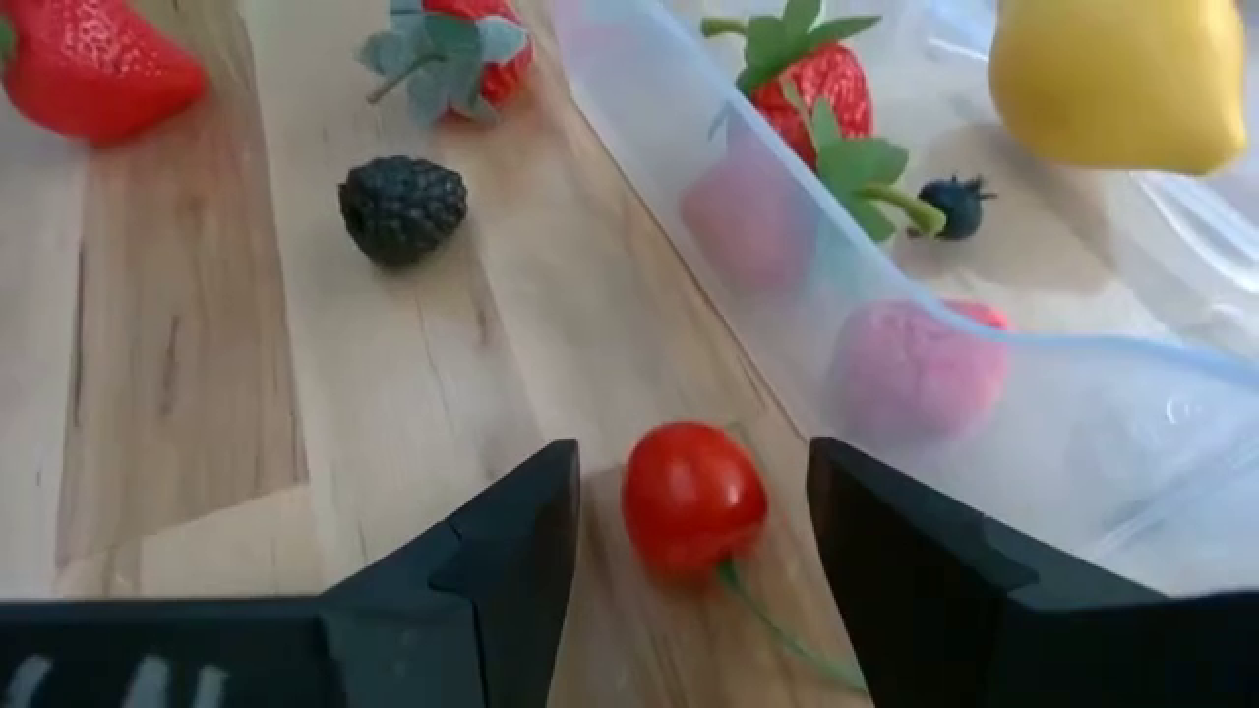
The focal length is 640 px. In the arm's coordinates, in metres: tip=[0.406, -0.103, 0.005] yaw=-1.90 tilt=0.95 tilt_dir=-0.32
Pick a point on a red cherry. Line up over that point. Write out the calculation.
Red cherry: pixel (691, 498)
Spot straight below the gripper: (701, 466)
Gap right in the image ≈ -0.002 m
Gap up in the image ≈ -0.007 m
Image right, in the arm's axes = (cos(yaw), sin(yaw)) = (cos(-1.90), sin(-1.90)) = (-0.323, -0.946)
Image up, in the arm's axes = (-sin(yaw), cos(yaw)) = (0.946, -0.323)
Move = gap right × image right + gap up × image up = -0.002 × (-0.323, -0.946) + (-0.007) × (0.946, -0.323) = (-0.006, 0.004) m
New position = tip + move = (0.406, -0.103) + (-0.006, 0.004) = (0.400, -0.099) m
Length of the move = √((-0.006)² + 0.004²) = 0.007 m
Lined up before the move (within 0.02 m)? 0.007 < 0.02, so yes
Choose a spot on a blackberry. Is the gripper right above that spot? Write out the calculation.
Blackberry: pixel (404, 207)
Spot straight below the gripper: (701, 466)
Gap right in the image ≈ -0.061 m
Gap up in the image ≈ 0.056 m
Image right, in the arm's axes = (cos(yaw), sin(yaw)) = (cos(-1.90), sin(-1.90)) = (-0.323, -0.946)
Image up, in the arm's axes = (-sin(yaw), cos(yaw)) = (0.946, -0.323)
Move = gap right × image right + gap up × image up = -0.061 × (-0.323, -0.946) + 0.056 × (0.946, -0.323) = (0.073, 0.040) m
New position = tip + move = (0.406, -0.103) + (0.073, 0.040) = (0.479, -0.063) m
Length of the move = √(0.073² + 0.040²) = 0.083 m
Lined up (within 0.02 m)? 0.083 ≥ 0.02, so no
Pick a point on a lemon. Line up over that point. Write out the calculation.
Lemon: pixel (1114, 73)
Spot straight below the gripper: (701, 466)
Gap right in the image ≈ 0.088 m
Gap up in the image ≈ 0.077 m
Image right, in the arm's axes = (cos(yaw), sin(yaw)) = (cos(-1.90), sin(-1.90)) = (-0.323, -0.946)
Image up, in the arm's axes = (-sin(yaw), cos(yaw)) = (0.946, -0.323)
Move = gap right × image right + gap up × image up = 0.088 × (-0.323, -0.946) + 0.077 × (0.946, -0.323) = (0.044, -0.108) m
New position = tip + move = (0.406, -0.103) + (0.044, -0.108) = (0.450, -0.211) m
Length of the move = √(0.044² + (-0.108)²) = 0.117 m
Lined up before the move (within 0.02 m)? 0.117 ≥ 0.02, so no
